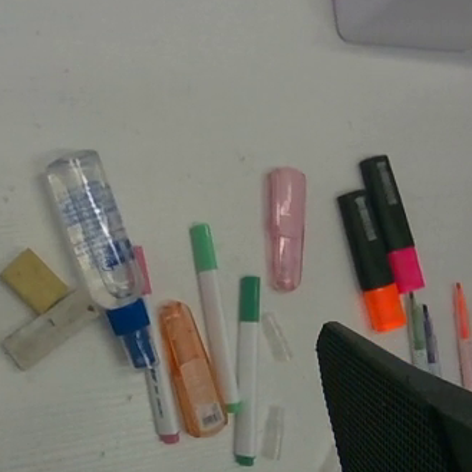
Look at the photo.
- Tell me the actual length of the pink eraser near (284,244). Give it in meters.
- About 0.085 meters, I think.
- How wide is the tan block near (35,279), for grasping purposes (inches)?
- Probably around 0.9 inches.
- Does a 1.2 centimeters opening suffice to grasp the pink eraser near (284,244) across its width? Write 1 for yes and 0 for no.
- 0
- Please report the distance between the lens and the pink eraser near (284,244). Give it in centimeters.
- Roughly 38.0 centimeters.
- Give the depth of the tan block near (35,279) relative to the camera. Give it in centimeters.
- Roughly 31.3 centimeters.
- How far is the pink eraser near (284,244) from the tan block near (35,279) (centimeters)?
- Close to 16.8 centimeters.
